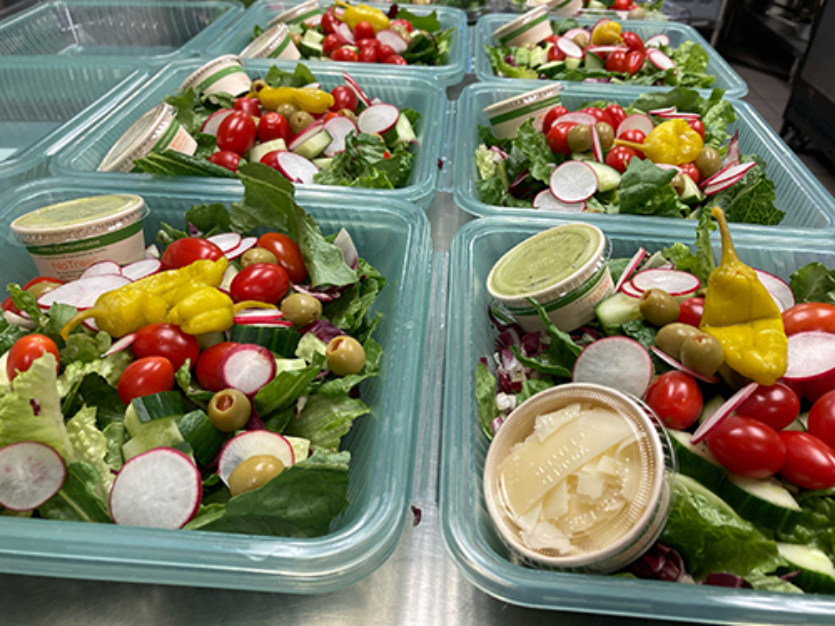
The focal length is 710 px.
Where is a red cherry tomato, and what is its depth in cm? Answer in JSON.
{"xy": [747, 446], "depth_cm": 22.6}
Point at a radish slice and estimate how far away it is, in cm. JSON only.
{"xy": [82, 291], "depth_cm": 29.0}
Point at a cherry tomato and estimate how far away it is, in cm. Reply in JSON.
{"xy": [166, 344], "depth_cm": 26.6}
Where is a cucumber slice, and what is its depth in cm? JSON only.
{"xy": [762, 501], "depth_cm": 22.5}
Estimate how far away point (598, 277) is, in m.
0.287
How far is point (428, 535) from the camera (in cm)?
24.9
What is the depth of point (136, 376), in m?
0.256
